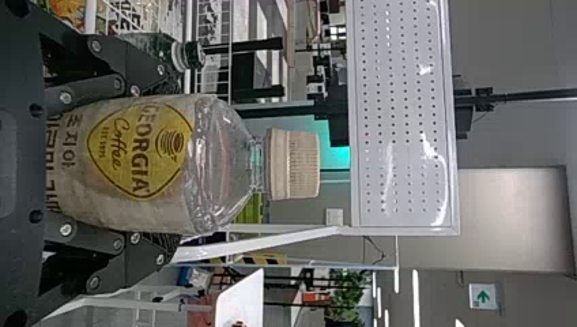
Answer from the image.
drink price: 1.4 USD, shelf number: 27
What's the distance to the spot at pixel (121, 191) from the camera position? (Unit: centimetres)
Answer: 10.1 cm.
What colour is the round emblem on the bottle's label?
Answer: The emblem is yellow.
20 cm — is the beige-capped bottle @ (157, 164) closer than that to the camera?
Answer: Yes.
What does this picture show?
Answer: It shows a dark mechanical gripper holding a plastic drink bottle in an indoor workspace.
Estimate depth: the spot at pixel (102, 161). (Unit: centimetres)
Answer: 10.1 cm.
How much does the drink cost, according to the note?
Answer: The drink costs 1.4 USD.
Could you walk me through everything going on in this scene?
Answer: A robot gripper is holding a clear plastic bottle with a Georgia Coffee label, and the whole view is turned on its side. Behind it are a white panel full of small holes, some metal stands and a wire rack. Further back there are green plants and a sign with an arrow on it.
